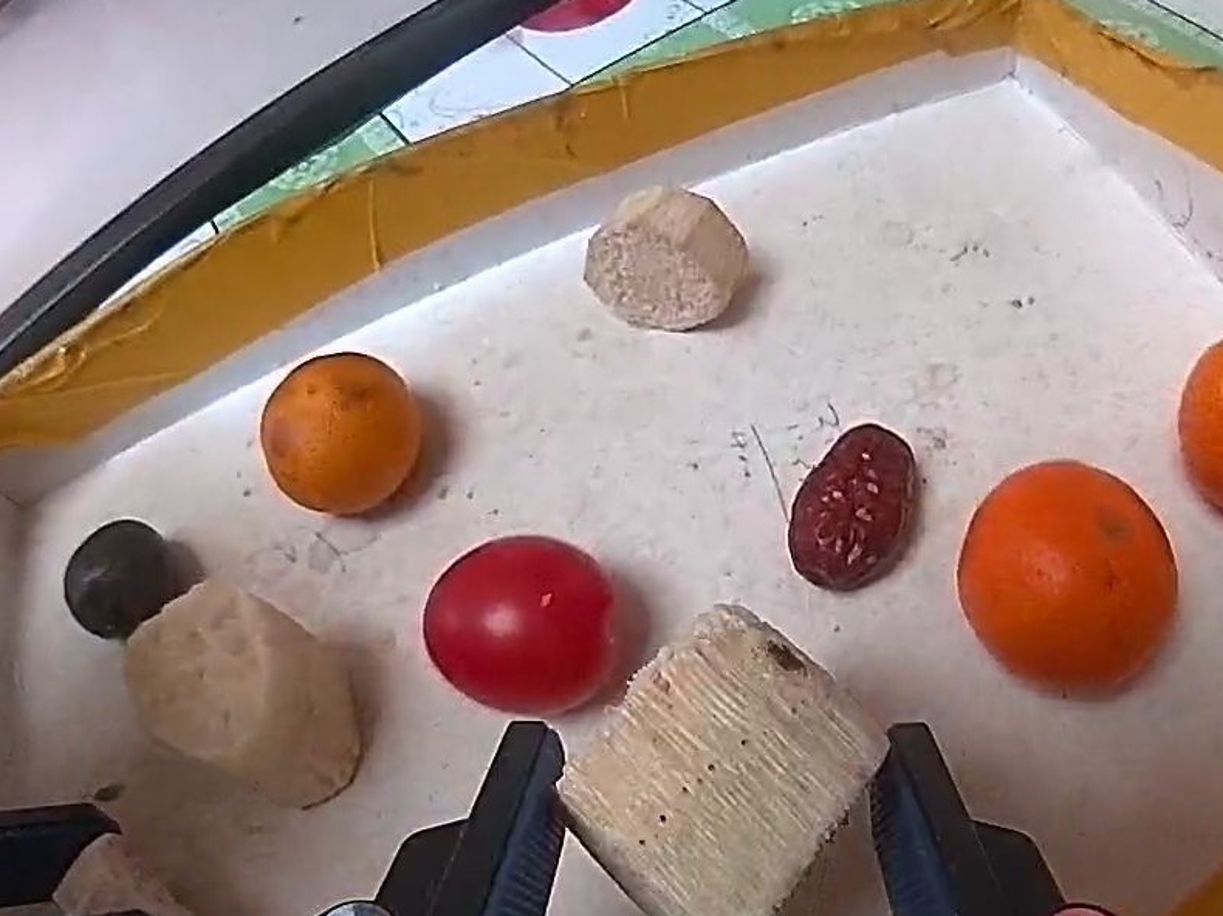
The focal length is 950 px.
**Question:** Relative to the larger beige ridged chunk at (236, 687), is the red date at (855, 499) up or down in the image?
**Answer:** up

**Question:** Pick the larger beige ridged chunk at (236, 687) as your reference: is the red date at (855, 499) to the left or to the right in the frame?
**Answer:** right

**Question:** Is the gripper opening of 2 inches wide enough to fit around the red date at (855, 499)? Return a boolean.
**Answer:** true

